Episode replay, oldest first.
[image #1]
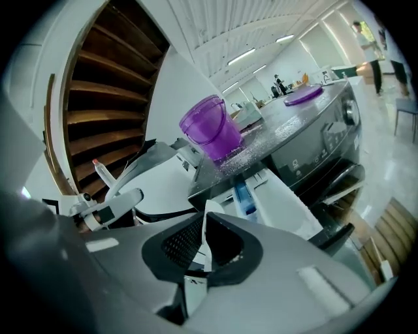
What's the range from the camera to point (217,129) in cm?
26.2 cm.
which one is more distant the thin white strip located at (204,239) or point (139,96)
Point (139,96).
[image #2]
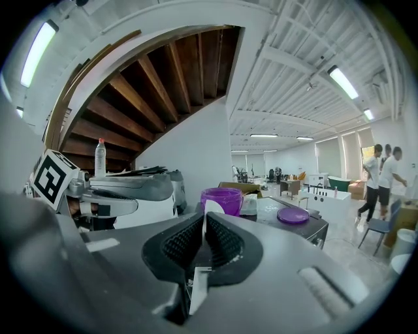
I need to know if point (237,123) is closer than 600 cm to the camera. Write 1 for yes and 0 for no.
1
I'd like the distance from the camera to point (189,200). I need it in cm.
154.0 cm.
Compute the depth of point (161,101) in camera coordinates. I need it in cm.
99.2 cm.
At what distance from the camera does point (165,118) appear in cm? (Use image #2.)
139.8 cm.
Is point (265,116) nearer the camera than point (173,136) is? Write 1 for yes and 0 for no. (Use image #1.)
1
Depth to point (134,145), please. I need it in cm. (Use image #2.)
137.4 cm.
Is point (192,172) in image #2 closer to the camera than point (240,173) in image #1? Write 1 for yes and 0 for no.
0
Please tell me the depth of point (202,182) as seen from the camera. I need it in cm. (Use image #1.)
24.2 cm.
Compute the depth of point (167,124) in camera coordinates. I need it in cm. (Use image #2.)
156.5 cm.
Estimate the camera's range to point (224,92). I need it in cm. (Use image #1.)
406.0 cm.
